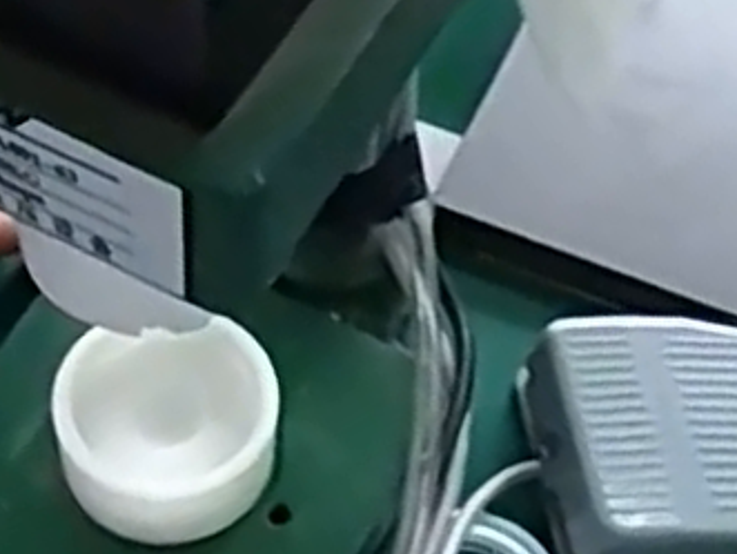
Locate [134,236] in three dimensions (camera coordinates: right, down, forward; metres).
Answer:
(-0.037, -0.007, 0.227)

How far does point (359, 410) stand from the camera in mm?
425

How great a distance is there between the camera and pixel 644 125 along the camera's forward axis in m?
0.529

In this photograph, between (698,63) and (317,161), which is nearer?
(317,161)

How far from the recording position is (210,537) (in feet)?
1.292

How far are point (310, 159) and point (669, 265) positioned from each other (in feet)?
0.953

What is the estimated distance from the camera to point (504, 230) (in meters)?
0.498

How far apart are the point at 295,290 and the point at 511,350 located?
0.270 ft

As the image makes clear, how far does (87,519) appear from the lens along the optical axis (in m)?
0.390

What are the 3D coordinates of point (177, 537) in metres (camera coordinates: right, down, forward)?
(-0.053, 0.072, 0.389)

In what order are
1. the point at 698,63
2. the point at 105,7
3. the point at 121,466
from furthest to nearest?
the point at 698,63, the point at 121,466, the point at 105,7

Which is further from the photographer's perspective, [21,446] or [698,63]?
[698,63]

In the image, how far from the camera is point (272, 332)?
43.0cm

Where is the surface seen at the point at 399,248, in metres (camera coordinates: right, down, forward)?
(0.009, -0.009, 0.445)

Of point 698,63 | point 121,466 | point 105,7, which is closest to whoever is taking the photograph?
point 105,7

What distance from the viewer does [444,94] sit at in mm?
638

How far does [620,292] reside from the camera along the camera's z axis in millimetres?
490

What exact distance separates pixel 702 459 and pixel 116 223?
0.263 m

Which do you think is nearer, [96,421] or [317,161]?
[317,161]

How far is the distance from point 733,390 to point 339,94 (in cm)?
26.7

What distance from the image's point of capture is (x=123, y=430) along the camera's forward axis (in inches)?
15.38

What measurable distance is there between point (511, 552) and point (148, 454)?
11.9cm

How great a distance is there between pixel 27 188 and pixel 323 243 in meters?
0.229
